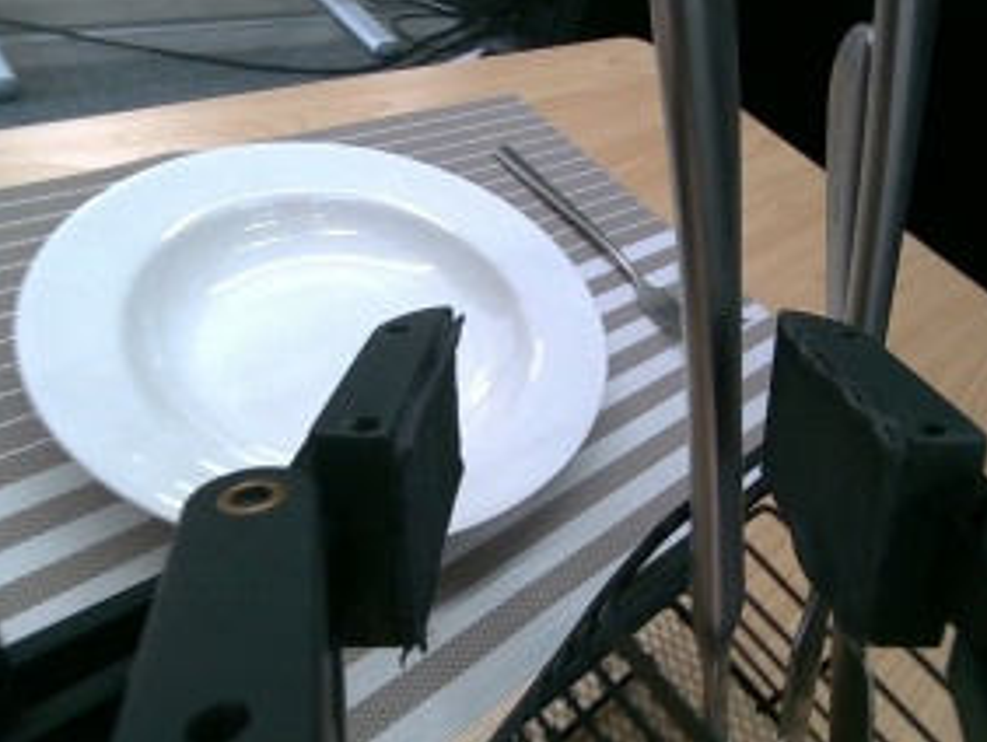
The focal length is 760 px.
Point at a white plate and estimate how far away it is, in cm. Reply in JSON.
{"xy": [215, 285], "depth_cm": 30.9}
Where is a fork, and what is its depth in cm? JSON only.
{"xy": [656, 302], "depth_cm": 39.6}
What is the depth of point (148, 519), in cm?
25.0
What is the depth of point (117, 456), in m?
0.23
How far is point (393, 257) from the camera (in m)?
0.35
